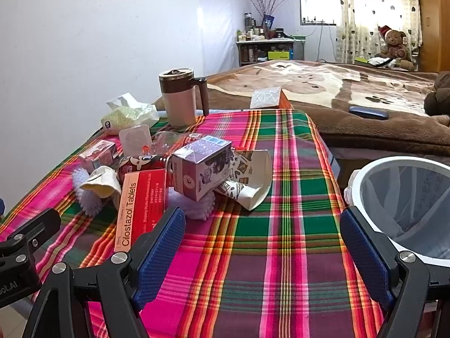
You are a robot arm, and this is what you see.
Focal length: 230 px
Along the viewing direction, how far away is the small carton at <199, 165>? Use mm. 231mm, roughly.
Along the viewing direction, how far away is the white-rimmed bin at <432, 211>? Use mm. 335mm, roughly.
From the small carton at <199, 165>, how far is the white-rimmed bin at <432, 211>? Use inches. Just about 16.1in.
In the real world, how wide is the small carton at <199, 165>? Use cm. Close to 8.4cm.
